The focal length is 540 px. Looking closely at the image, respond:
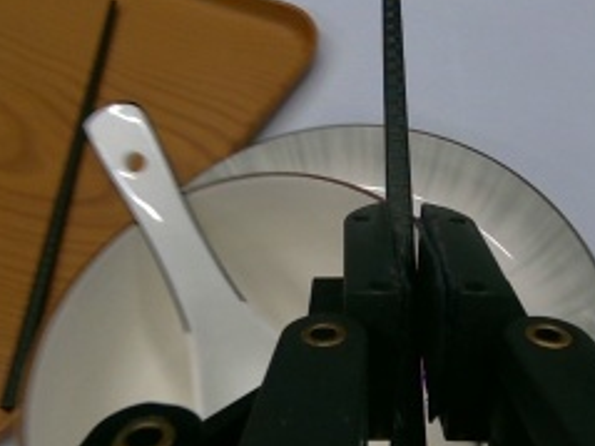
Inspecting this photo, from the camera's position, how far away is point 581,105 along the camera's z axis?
257 millimetres

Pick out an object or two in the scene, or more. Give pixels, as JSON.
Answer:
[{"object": "chopstick", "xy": [394, 80]}]

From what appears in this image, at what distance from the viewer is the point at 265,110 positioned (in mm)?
271

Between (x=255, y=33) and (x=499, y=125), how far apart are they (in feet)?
0.479

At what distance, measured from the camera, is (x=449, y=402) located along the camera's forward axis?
0.078 metres

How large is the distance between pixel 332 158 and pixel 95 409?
0.425ft

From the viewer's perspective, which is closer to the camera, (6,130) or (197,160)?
(197,160)

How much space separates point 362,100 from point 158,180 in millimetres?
147

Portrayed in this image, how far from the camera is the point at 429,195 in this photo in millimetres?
221

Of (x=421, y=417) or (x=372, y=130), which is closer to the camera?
(x=421, y=417)

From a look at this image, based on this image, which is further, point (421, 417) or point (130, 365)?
point (130, 365)

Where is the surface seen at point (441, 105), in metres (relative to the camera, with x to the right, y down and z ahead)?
(0.073, -0.059, 0.268)

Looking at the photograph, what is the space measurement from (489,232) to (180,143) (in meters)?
0.154

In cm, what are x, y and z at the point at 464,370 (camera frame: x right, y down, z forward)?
(2.4, 2.1, 7.6)

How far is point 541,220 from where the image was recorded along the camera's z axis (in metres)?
0.193

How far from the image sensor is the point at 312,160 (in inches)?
9.07

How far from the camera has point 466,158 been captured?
21.2 cm

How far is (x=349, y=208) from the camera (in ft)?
0.528
